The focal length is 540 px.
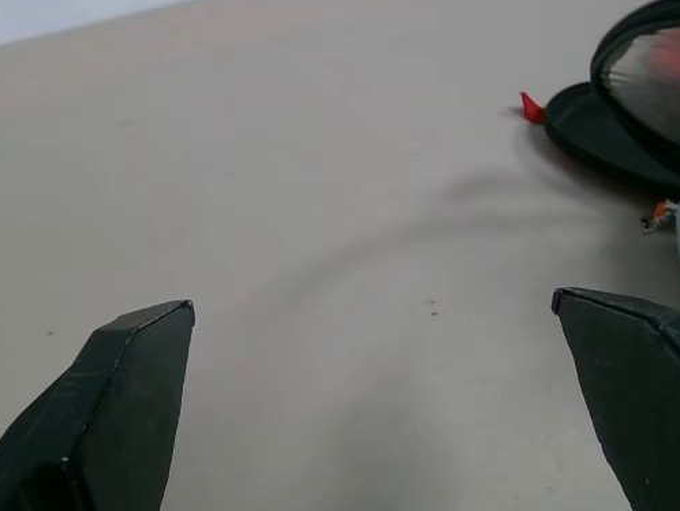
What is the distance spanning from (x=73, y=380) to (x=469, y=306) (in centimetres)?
16.2

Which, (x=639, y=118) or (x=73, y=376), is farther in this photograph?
(x=639, y=118)

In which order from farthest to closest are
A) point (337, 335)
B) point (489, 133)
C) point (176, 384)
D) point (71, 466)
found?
point (489, 133)
point (337, 335)
point (176, 384)
point (71, 466)

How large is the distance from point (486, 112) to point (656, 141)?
12.3 centimetres

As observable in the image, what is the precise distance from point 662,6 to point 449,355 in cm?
14.4

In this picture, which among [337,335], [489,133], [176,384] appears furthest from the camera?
[489,133]

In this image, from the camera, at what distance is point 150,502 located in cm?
7.6

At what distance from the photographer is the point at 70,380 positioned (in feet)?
0.22

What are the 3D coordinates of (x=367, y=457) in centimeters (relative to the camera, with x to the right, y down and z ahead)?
(0.8, 5.7, 15.3)

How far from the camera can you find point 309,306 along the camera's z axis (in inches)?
8.01

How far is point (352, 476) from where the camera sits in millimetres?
148

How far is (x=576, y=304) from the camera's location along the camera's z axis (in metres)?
0.10

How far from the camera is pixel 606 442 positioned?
0.293 ft

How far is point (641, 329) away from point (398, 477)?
9.0 centimetres

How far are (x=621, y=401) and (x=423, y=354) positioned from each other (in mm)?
103

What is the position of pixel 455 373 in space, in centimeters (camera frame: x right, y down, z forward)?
(3.8, 3.9, 17.9)

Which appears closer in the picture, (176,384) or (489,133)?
(176,384)

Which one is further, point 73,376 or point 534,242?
point 534,242

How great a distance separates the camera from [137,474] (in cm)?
7.1

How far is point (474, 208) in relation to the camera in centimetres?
25.9

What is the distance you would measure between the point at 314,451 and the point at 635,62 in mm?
191

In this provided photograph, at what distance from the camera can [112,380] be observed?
0.07 m

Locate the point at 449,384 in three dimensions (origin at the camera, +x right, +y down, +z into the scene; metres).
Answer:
(0.035, 0.042, 0.175)
